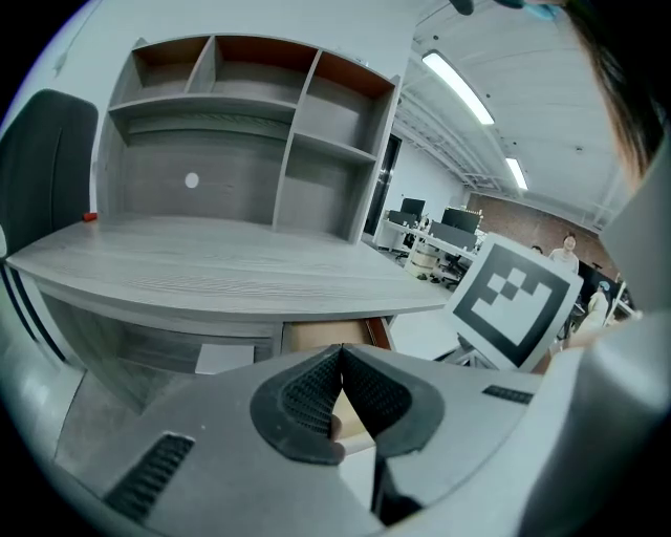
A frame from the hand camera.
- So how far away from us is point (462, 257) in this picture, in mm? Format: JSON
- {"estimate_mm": 2431}
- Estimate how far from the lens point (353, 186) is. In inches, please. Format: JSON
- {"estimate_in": 21}
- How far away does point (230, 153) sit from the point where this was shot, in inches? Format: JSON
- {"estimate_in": 15}
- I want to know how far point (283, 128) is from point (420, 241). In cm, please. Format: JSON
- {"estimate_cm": 278}
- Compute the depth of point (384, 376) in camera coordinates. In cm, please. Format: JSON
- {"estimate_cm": 6}
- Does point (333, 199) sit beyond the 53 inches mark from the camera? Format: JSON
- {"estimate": false}
